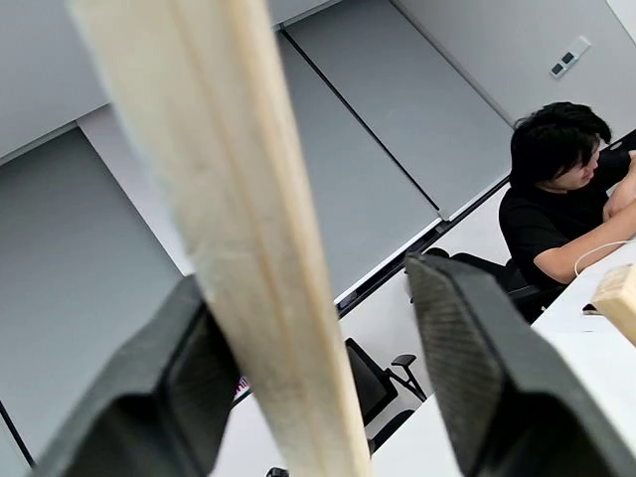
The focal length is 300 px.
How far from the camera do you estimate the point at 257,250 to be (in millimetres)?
58

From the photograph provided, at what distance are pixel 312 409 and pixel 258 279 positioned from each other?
0.036 metres

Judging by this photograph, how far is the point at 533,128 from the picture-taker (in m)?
0.878

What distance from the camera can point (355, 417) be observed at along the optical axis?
7.9 cm

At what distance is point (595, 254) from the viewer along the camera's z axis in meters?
0.780

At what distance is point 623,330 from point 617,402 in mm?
315

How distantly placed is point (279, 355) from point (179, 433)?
24 mm

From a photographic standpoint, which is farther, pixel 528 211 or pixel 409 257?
pixel 528 211

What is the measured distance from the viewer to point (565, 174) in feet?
2.889

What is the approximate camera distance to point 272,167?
0.054 meters

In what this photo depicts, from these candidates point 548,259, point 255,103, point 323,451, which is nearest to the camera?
point 255,103

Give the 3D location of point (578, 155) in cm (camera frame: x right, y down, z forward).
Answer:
(72.6, -27.5, 85.1)

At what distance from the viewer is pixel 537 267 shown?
0.904 meters

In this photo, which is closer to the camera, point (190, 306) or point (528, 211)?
point (190, 306)

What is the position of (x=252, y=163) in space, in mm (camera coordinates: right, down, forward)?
(-12, -16, 53)

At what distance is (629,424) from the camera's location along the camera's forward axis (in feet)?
1.133

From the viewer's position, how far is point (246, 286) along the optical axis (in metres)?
0.061

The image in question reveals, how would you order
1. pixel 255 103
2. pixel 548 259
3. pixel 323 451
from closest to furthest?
pixel 255 103 < pixel 323 451 < pixel 548 259

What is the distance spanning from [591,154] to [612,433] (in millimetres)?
1129

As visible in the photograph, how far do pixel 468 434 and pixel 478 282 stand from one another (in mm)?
33

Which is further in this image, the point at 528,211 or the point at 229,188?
the point at 528,211

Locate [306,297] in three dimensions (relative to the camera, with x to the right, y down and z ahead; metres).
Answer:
(-0.003, 0.009, 0.062)

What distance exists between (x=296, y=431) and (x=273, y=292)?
0.041 meters
